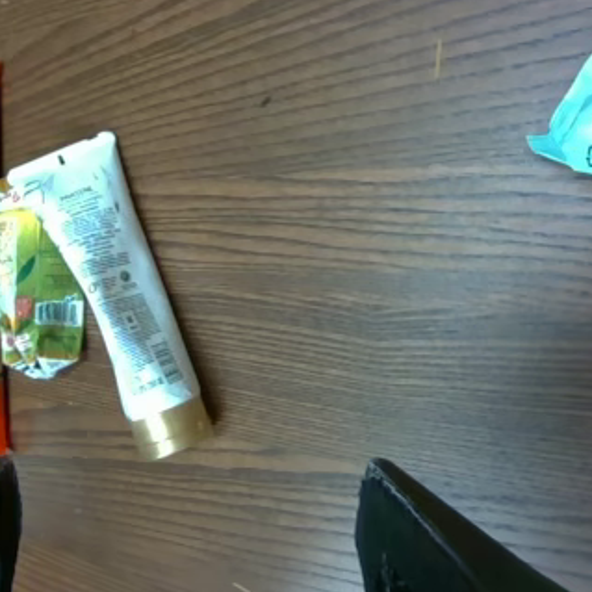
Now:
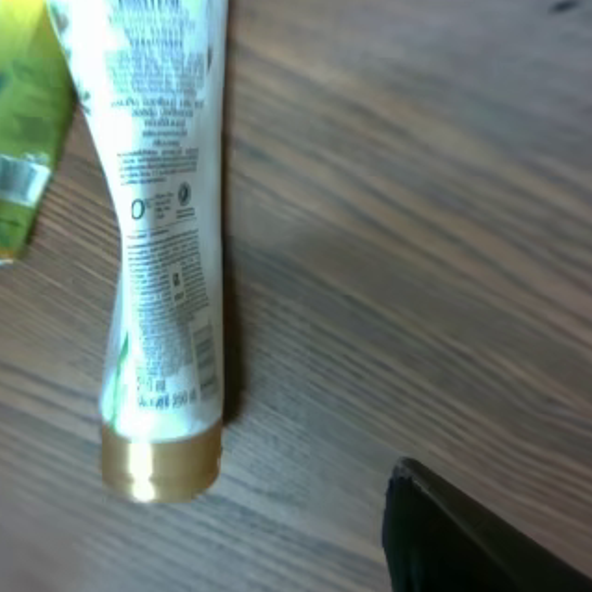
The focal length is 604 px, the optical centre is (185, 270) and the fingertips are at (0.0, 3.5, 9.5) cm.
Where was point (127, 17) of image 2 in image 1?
[66, 206]
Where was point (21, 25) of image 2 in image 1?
[34, 231]
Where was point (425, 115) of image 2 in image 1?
[233, 183]
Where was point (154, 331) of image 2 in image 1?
[122, 347]
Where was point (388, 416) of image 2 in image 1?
[301, 363]
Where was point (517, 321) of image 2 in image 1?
[334, 268]
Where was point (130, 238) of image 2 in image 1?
[94, 302]
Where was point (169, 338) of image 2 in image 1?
[133, 350]
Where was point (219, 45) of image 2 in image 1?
[124, 199]
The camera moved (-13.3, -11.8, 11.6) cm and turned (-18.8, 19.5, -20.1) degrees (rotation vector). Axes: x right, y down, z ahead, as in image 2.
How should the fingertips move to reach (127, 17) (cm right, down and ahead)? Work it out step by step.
Same point in image 1: (66, 206)
Lens distortion: small
With the camera's turn undone = (66, 206) rotated by (18.8, -19.5, 20.1) degrees = (-119, -124)
Parallax in x = -119 - 127 = -246 px
Pixels from centre = -119 - 185 = -304 px
Depth = (focal length × move right - pixels from centre × move ahead) / parallax = (604 × (-13.3) - (-304) × 11.6) / (-246) = (-8033.2 - (-3526.4)) / (-246) = -4506.8 / (-246) = 18.3 cm
Right of the camera = (x - centre x) × depth / focal length = (127 - 185) × 18.3 / 604 = -1.8 cm
Down from the camera = (y - centre y) × depth / focal length = (17 - 270) × 18.3 / 604 = -7.7 cm
Offset = (right, down, depth) - fingertips = (-1.8, -7.7, 18.3) - (0.0, 3.5, 9.5) = (-1.8, -11.2, 8.8) cm
If I closed now, would that point be between the fingertips? no
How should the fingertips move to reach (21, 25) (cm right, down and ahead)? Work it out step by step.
Same point in image 1: (34, 231)
Lens distortion: small
With the camera's turn undone = (34, 231) rotated by (18.8, -19.5, 20.1) degrees = (-172, -112)
Parallax in x = -172 - 21 = -193 px
Pixels from centre = -172 - 185 = -357 px
Depth = (focal length × move right - pixels from centre × move ahead) / parallax = (604 × (-13.3) - (-357) × 11.6) / (-193) = (-8033.2 - (-4141.2)) / (-193) = -3892 / (-193) = 20.2 cm
Right of the camera = (x - centre x) × depth / focal length = (21 - 185) × 20.2 / 604 = -5.5 cm
Down from the camera = (y - centre y) × depth / focal length = (25 - 270) × 20.2 / 604 = -8.2 cm
Offset = (right, down, depth) - fingertips = (-5.5, -8.2, 20.2) - (0.0, 3.5, 9.5) = (-5.5, -11.7, 10.7) cm
If I closed now, would that point be between the fingertips? no
